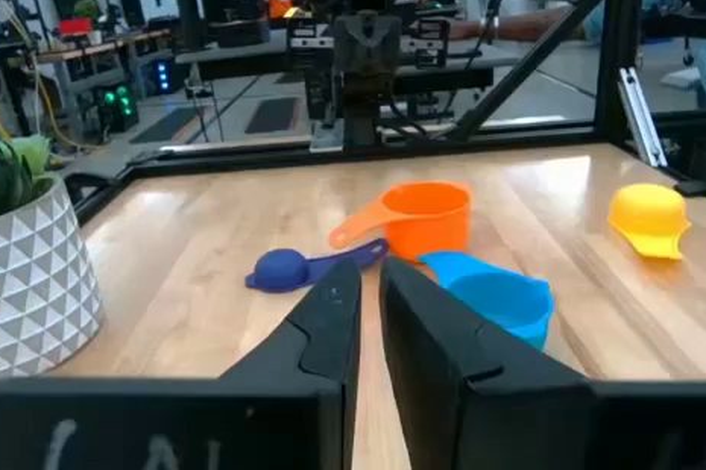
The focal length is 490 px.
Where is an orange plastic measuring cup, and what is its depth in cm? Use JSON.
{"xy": [433, 229], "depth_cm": 43.1}
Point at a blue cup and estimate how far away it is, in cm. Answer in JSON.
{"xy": [507, 296], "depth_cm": 34.7}
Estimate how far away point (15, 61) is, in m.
4.24
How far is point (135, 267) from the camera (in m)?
0.50
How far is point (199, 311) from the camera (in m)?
0.42
